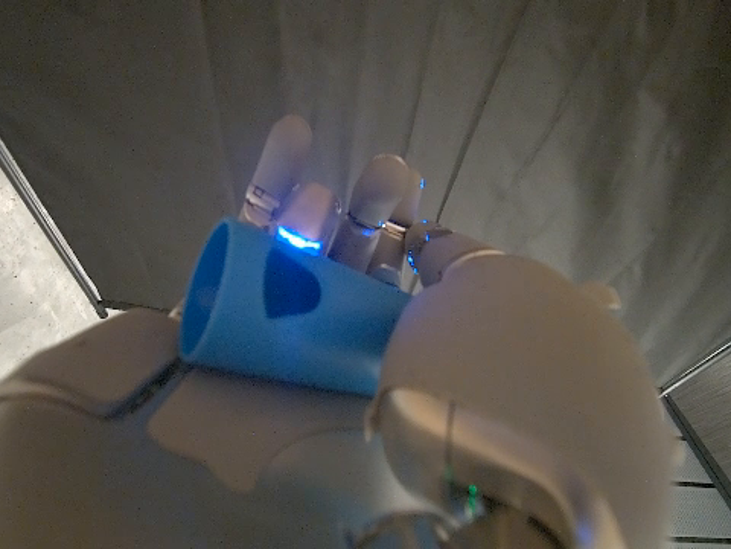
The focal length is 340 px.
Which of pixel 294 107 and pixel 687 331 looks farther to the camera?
pixel 687 331

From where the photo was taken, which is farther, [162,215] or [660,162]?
[162,215]

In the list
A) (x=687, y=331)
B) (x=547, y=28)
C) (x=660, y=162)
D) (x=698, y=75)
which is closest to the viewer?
(x=547, y=28)

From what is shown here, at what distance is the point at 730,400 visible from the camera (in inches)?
64.36

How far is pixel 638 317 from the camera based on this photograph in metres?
0.808

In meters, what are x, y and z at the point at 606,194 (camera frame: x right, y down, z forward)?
(0.390, -0.120, 0.598)

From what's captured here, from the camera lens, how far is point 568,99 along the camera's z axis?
0.497 meters

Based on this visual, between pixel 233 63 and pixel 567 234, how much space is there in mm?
609

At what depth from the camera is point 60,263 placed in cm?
73.0

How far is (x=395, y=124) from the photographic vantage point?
0.512 metres

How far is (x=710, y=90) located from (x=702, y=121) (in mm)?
41

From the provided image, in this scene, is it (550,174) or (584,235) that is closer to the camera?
(550,174)

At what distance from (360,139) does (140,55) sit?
0.319 metres

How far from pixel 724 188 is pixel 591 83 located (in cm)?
30.6

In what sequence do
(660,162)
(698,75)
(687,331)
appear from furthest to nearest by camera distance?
(687,331) > (660,162) > (698,75)

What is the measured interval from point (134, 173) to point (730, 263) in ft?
3.593

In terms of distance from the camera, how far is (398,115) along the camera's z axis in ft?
1.651

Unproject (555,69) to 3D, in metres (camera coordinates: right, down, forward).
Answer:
(0.241, -0.243, 0.470)

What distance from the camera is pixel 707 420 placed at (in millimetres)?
1720

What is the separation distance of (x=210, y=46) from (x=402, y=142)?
0.290 metres

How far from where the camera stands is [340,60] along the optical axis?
0.454m

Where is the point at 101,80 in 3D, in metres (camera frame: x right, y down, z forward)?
(-0.380, -0.257, 0.460)

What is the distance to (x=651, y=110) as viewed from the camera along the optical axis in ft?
1.672
